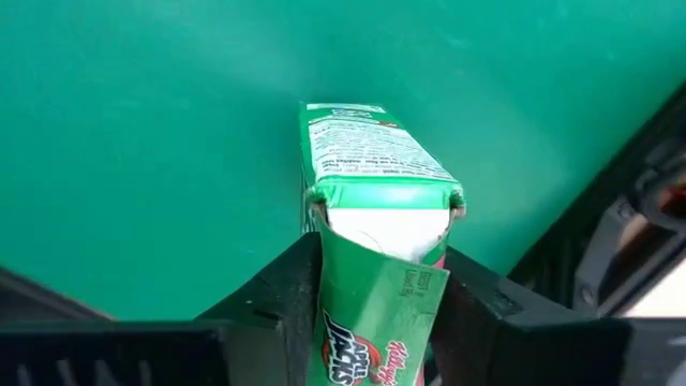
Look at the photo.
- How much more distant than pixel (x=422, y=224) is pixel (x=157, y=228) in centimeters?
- Around 16.9 centimeters.
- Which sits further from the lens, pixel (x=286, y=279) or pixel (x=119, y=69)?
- Pixel (x=119, y=69).
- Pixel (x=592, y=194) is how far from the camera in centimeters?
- Around 21.1 centimeters.
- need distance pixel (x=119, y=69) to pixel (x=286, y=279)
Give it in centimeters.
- Around 21.1 centimeters.
